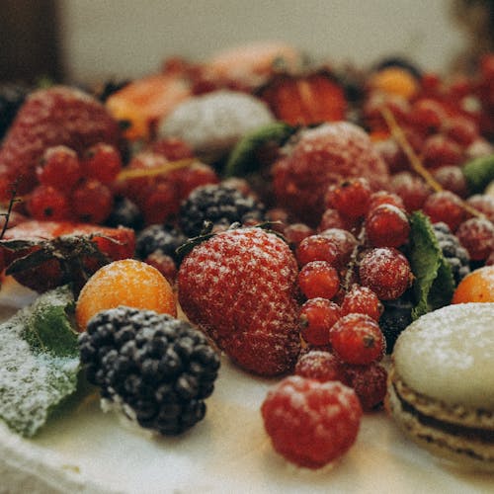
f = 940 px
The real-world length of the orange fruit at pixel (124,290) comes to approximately 2 cm.
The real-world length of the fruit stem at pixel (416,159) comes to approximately 4 cm.
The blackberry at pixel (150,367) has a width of 2 cm.
